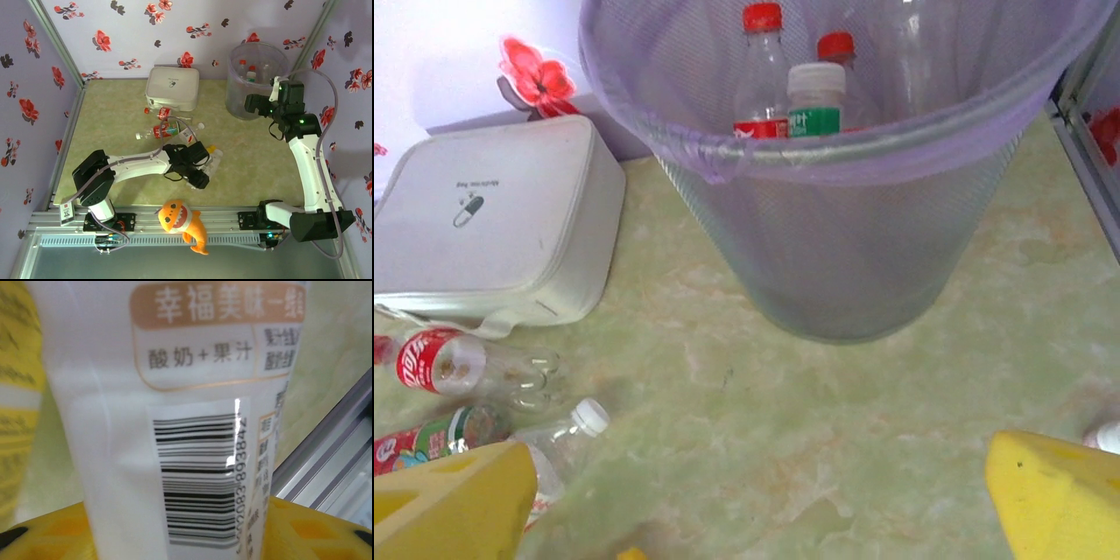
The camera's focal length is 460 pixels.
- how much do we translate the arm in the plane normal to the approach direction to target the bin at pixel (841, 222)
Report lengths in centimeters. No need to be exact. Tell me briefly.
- That's 4 cm to the right and 0 cm up.
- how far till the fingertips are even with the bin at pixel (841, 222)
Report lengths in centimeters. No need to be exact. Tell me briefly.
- 15 cm forward.
